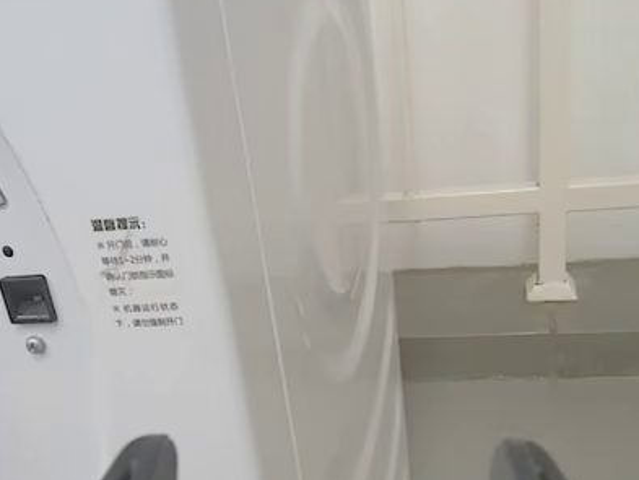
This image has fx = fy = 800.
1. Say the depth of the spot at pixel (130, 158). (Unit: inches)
11 in.
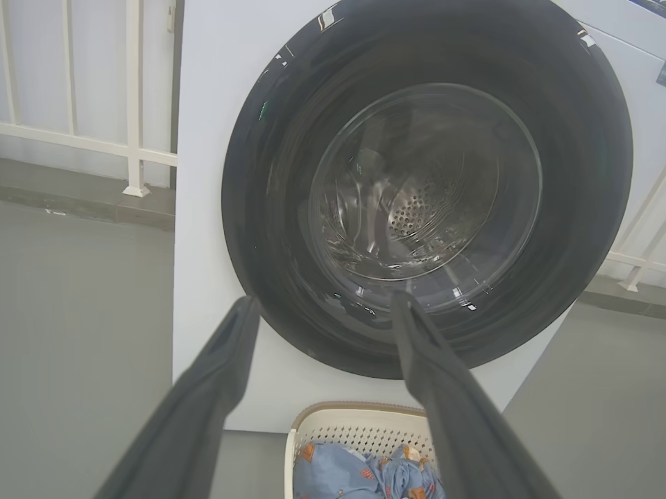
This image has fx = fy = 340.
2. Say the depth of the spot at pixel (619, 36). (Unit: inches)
14 in.
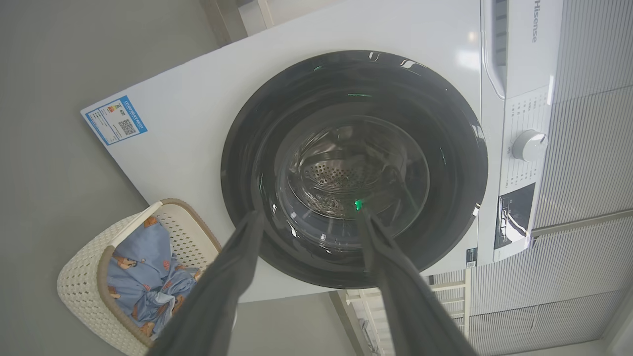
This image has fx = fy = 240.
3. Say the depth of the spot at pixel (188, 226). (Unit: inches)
20 in.
